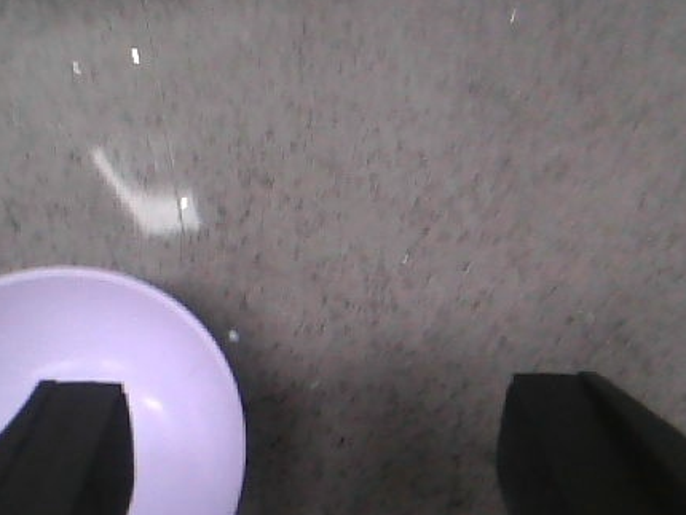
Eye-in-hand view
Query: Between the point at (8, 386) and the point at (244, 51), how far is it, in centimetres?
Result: 20 centimetres
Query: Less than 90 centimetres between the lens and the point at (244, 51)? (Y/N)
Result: Y
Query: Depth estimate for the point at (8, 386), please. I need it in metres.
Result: 0.29 metres
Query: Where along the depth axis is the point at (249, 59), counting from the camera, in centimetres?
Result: 39 centimetres
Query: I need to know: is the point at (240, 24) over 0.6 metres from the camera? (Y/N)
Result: N
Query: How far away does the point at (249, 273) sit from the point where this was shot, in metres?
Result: 0.34 metres
